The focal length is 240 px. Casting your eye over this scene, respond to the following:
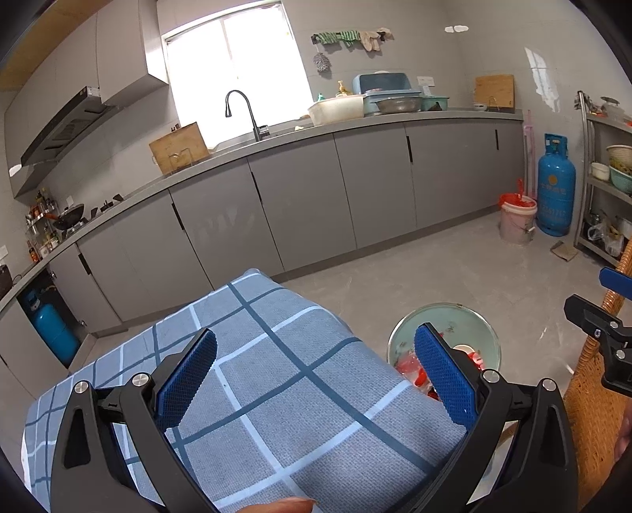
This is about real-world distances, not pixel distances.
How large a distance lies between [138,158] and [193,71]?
2.445 feet

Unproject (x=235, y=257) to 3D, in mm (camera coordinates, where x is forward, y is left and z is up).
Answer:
(1253, 413, 11)

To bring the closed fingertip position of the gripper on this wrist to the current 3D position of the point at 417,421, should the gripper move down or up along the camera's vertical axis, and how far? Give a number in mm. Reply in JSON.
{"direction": "down", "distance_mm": 135}

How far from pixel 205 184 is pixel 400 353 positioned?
1.07 m

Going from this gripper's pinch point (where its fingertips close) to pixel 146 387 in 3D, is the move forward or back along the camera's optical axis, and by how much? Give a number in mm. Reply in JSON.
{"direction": "back", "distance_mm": 72}

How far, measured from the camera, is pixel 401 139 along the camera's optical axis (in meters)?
1.12

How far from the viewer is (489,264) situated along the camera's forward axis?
1063mm

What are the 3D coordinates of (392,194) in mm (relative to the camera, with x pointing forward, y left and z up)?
(1261, -438, 357)

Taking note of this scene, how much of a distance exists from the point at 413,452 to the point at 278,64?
1.94 meters

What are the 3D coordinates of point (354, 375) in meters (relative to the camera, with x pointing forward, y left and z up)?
(0.274, -0.051, -0.143)

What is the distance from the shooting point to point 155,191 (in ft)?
3.29

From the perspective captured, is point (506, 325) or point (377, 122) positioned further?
point (377, 122)

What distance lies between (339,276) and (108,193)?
6.128 feet

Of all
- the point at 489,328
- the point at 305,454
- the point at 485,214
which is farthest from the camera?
the point at 485,214

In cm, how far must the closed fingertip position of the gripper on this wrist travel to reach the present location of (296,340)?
23.9

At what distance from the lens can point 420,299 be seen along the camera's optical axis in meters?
1.03

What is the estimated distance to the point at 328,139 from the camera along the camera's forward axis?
3.504 ft

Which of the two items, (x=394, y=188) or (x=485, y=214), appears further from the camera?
(x=485, y=214)

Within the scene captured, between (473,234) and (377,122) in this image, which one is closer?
(377,122)

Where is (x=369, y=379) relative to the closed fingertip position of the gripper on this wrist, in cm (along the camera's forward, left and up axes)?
(13.2, -6.9, -10.9)

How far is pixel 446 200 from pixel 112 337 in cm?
251.9

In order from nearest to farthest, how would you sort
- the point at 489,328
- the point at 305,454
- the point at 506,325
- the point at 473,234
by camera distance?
the point at 305,454 < the point at 489,328 < the point at 506,325 < the point at 473,234

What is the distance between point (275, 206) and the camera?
1174 mm

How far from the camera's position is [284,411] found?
0.25 meters

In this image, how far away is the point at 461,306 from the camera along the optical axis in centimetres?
41.1

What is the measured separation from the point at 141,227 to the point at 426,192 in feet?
5.28

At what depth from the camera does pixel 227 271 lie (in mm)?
1282
